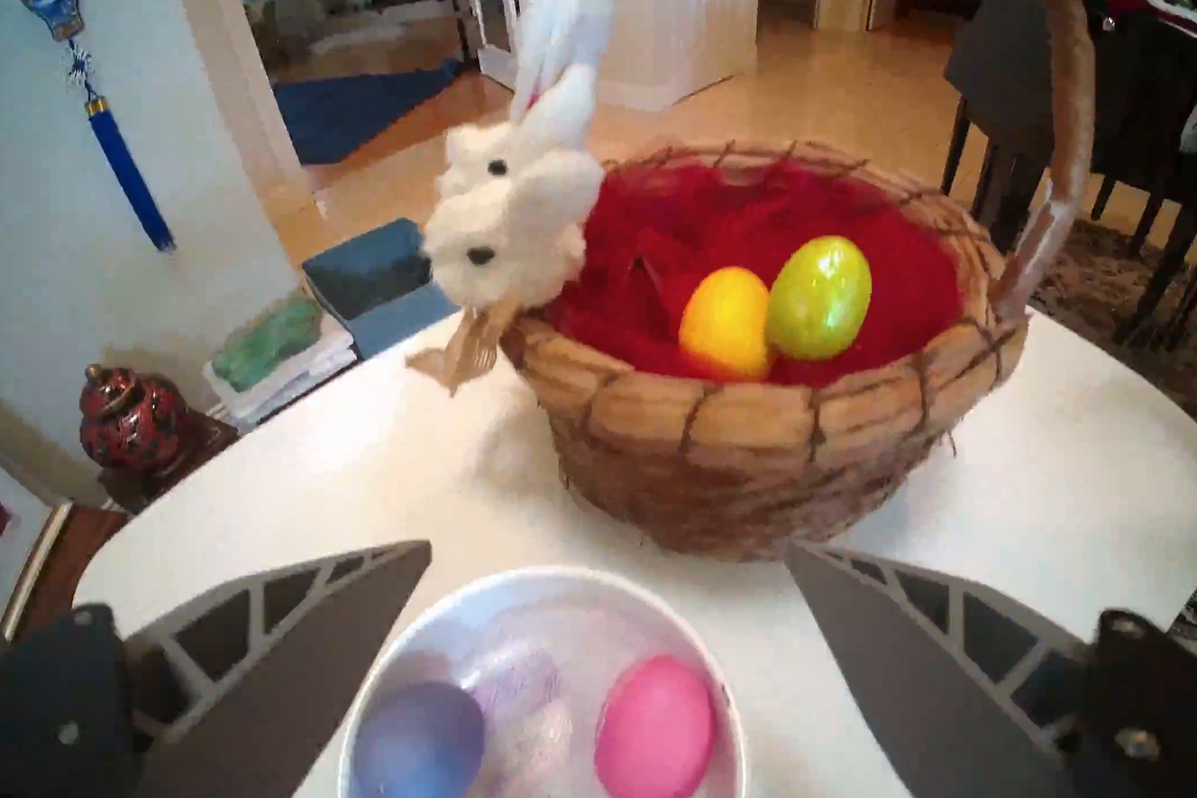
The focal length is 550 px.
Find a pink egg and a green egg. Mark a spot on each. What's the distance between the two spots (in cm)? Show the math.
Pink egg: pixel (655, 733), depth ≈ 17.1 cm
Green egg: pixel (820, 297), depth ≈ 18.6 cm
Difference across the image ≈ 15.3 cm
Depth difference = 18.6 − 17.1 = 1.5 cm
Distance = √(difference across the image² + depth difference²) = √(15.3² + 1.5²) = 15.4 cm
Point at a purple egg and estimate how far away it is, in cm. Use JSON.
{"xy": [418, 752], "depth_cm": 16.5}
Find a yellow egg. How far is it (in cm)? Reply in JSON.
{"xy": [725, 325], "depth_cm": 20.9}
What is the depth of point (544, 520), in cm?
29.3
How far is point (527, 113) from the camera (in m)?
0.207
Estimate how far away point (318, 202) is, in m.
2.476
